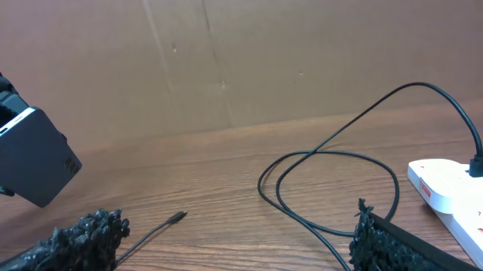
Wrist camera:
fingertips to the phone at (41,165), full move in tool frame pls 238 mm left / 82 mm down / 174 mm forward
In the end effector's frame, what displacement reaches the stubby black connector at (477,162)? 260 mm right / 67 mm down / 160 mm forward
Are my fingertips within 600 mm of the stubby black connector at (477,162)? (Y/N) Y
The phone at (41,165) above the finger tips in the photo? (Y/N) Y
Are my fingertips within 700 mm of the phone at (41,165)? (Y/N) Y
